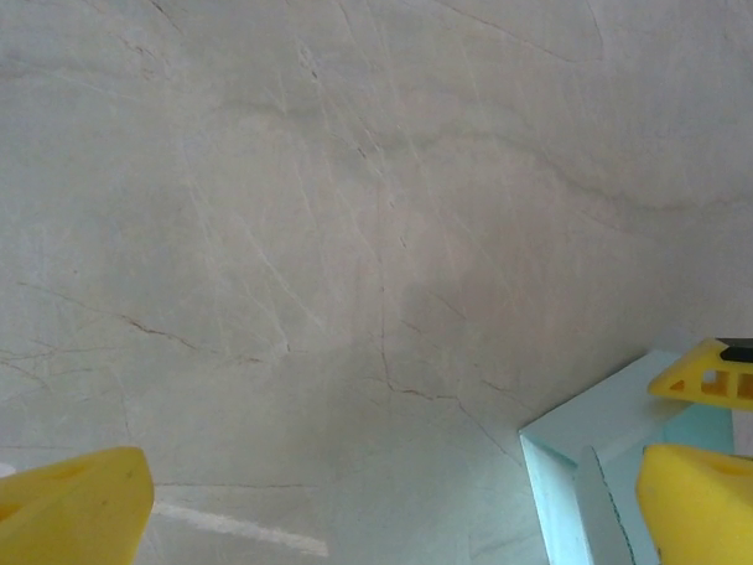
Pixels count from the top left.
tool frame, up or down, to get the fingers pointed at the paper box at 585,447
Down.

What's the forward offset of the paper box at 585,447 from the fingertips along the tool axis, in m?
~0.095 meters.

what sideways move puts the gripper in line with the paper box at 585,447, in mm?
87 millimeters right.

